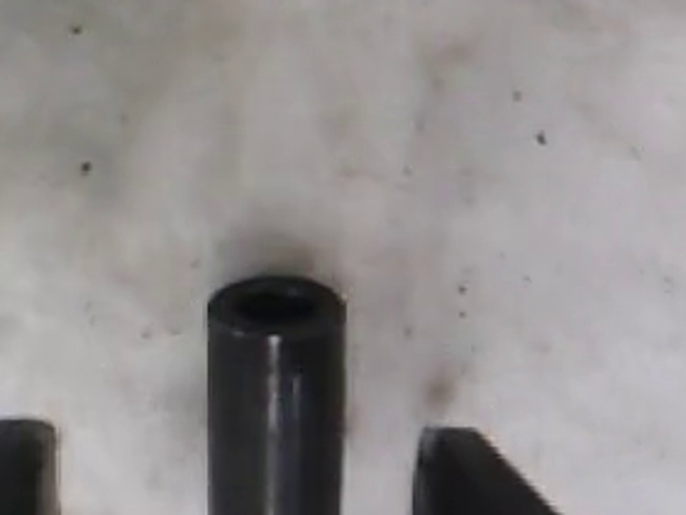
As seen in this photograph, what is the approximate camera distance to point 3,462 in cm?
10.1

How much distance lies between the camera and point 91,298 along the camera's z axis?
0.515ft

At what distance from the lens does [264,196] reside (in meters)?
0.154

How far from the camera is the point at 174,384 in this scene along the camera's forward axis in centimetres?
16.3

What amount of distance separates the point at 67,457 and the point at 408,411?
4.7 centimetres

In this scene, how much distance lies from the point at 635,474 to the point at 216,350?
6.5 cm

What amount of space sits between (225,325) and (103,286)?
0.020m

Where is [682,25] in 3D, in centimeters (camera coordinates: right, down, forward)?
(4.1, -2.9, 15.2)

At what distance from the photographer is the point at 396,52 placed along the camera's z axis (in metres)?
0.149

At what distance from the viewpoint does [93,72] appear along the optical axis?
14.5 centimetres

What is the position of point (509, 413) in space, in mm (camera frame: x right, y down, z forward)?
(22, 21, 171)

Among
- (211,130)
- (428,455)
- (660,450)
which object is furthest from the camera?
(660,450)

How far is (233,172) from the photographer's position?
0.500ft

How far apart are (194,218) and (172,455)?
0.035 meters

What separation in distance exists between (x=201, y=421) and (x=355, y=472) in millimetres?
23

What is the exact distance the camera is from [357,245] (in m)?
0.159

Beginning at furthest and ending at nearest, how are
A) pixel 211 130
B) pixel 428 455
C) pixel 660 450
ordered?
pixel 660 450 > pixel 211 130 > pixel 428 455

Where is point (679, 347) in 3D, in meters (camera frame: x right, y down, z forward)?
(0.045, 0.012, 0.170)

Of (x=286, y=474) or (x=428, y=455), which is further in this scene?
(x=286, y=474)

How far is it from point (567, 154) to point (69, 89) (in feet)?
0.209

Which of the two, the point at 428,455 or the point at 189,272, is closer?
the point at 428,455

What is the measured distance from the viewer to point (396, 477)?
173mm
